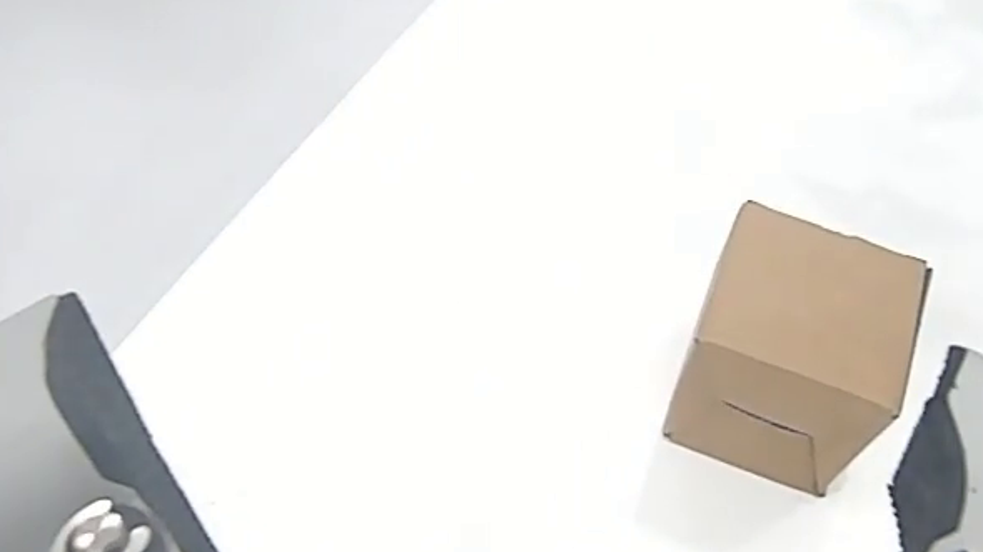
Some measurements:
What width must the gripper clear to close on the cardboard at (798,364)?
approximately 8 centimetres

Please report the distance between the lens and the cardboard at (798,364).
approximately 30 centimetres

